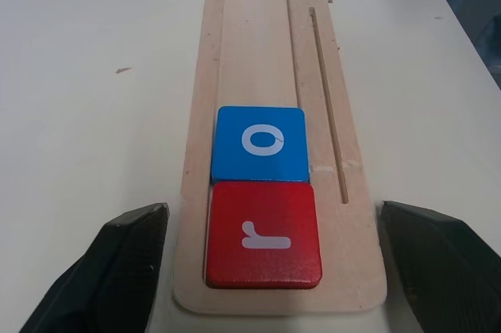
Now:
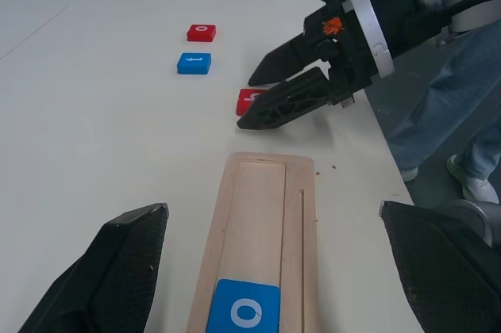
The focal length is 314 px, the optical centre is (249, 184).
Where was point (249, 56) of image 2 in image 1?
out of view
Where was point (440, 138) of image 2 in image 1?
hidden
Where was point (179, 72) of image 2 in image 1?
out of view
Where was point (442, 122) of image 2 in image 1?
hidden
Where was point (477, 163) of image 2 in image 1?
hidden
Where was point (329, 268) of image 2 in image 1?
[358, 93]
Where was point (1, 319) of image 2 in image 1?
out of view
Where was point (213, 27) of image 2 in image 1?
out of view
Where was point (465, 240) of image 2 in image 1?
on the gripper
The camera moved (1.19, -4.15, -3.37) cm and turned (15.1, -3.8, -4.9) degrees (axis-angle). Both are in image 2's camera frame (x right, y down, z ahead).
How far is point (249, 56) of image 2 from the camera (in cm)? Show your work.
Match in image 1: out of view, so can't triangulate
Depth: about 33.0 cm
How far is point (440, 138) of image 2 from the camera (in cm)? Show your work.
Match in image 1: hidden, so can't triangulate
Depth: about 95.2 cm
